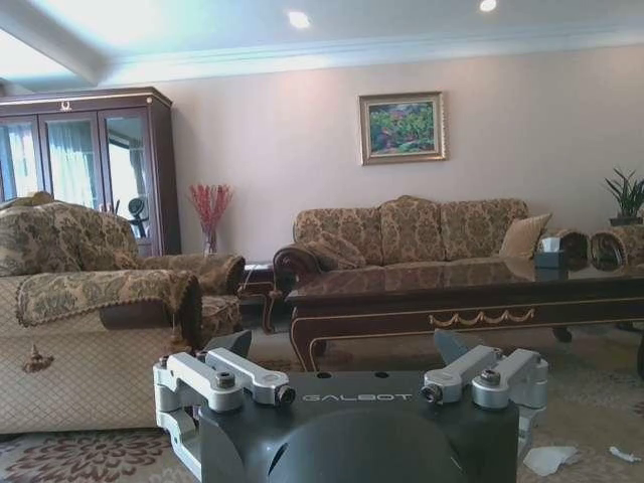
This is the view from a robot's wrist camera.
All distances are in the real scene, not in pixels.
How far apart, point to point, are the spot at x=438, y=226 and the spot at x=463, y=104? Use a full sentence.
The spot at x=463, y=104 lies at a distance from the spot at x=438, y=226 of about 1.20 m.
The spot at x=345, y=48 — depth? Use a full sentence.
The spot at x=345, y=48 lies at roughly 3.62 m from the camera.
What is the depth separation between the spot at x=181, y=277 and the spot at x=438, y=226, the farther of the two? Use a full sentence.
The front-to-back separation from the spot at x=181, y=277 back to the spot at x=438, y=226 is 1.95 m.
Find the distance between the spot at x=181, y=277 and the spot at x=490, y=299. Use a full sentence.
The distance of the spot at x=181, y=277 from the spot at x=490, y=299 is about 1.25 m.
